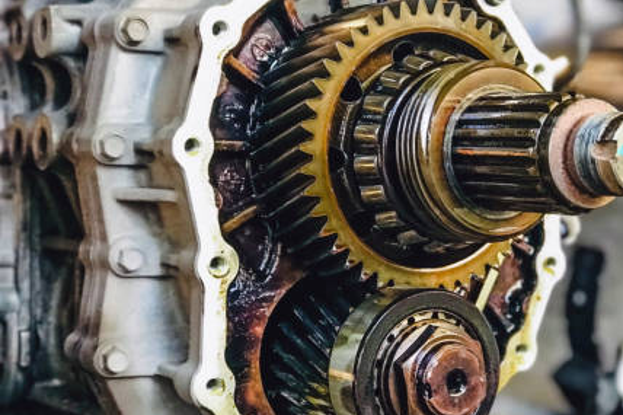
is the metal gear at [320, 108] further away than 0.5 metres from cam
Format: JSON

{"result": true}

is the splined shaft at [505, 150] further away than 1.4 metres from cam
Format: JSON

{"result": false}

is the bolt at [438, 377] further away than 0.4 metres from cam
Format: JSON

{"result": true}

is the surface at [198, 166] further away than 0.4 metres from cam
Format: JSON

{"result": true}

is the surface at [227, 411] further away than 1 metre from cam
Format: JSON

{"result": false}

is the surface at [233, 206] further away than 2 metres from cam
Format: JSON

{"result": false}

